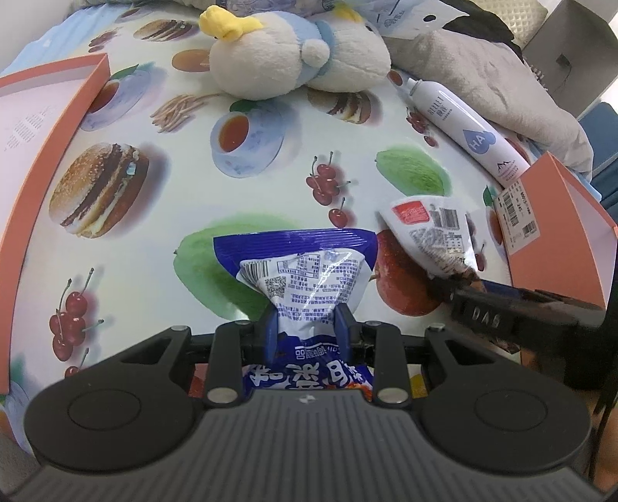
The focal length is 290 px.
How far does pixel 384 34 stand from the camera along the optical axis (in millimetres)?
342

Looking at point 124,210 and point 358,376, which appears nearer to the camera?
point 358,376

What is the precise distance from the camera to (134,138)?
0.725 feet

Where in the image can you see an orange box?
[556, 232]

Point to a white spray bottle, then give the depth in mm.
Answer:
[471, 131], 344 mm

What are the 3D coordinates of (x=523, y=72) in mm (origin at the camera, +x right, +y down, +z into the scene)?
(630, -497, 552)

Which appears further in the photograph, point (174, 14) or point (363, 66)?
point (174, 14)

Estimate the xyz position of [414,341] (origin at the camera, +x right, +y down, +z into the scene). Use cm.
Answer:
(3.9, 3.7, 9.8)

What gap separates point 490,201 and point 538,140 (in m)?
0.35

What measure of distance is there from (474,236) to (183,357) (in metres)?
0.33

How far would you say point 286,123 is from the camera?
0.932 ft

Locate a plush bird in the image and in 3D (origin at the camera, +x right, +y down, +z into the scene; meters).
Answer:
[270,58], at (-0.033, -0.164, 0.219)

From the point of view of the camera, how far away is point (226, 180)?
23.2 centimetres

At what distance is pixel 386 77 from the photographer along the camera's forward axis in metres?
0.41

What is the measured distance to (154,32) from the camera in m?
0.31

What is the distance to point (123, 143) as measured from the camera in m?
0.21

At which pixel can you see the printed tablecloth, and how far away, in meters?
(162,216), 0.199 meters

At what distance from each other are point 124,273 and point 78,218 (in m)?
0.07

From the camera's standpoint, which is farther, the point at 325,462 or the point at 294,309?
the point at 294,309

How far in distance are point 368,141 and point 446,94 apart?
16.6 cm

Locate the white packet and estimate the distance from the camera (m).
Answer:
(429, 228), 0.243 m

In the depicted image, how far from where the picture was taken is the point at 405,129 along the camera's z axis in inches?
13.76
